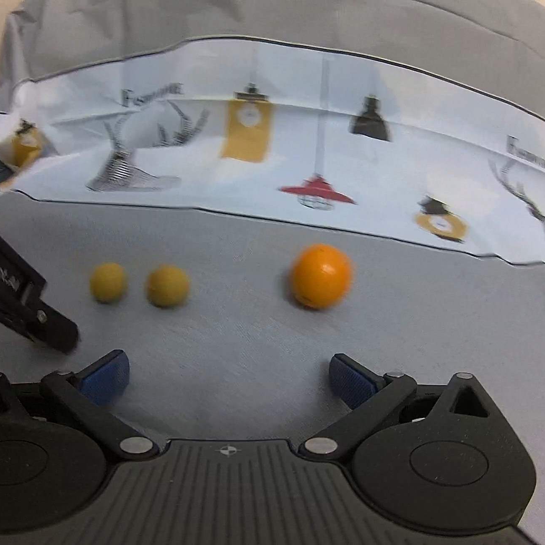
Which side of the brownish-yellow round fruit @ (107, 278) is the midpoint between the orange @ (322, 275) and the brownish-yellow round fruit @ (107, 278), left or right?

right

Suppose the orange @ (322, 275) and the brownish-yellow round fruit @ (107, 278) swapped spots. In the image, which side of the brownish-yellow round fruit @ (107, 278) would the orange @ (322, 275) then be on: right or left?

left

